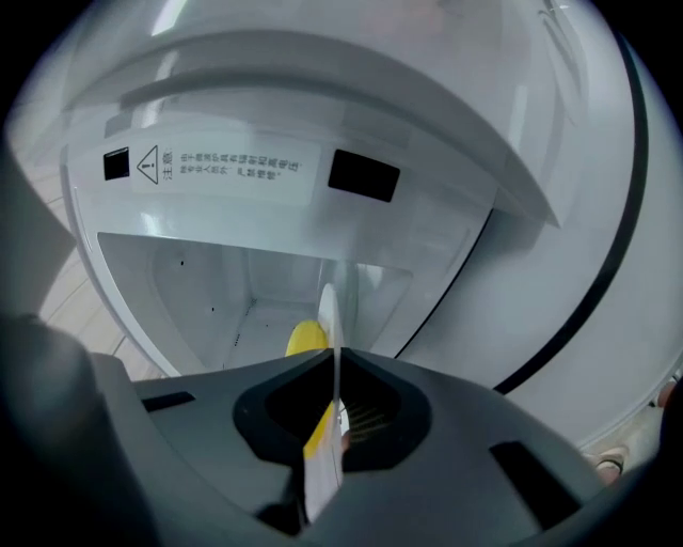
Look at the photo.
Q1. From this vantage point, how far off is the spot at pixel [200, 340] in m? Tell me briefly.
A1. Estimated at 0.203 metres.

Q2. Check whether the spot at pixel [266, 300] lies at a greater depth than the spot at pixel [192, 307].
A2. yes

Q3. As seen in the photo, which lies farther from the camera: the spot at pixel [239, 288] or the spot at pixel [232, 349]? Tell me briefly.
A3. The spot at pixel [239, 288], by depth.

Q4. From the camera, how far is the spot at pixel [233, 280] in m? Tell me briefly.
A4. Roughly 0.320 metres from the viewpoint.

Q5. Along the viewing direction, how far away is the spot at pixel [236, 335] in m? Tell me briefly.
A5. 0.306 metres.

Q6. Distance between the spot at pixel [266, 300] and the spot at pixel [236, 335] please
Measure in m. Tell me briefly.
A6. Roughly 0.128 metres.

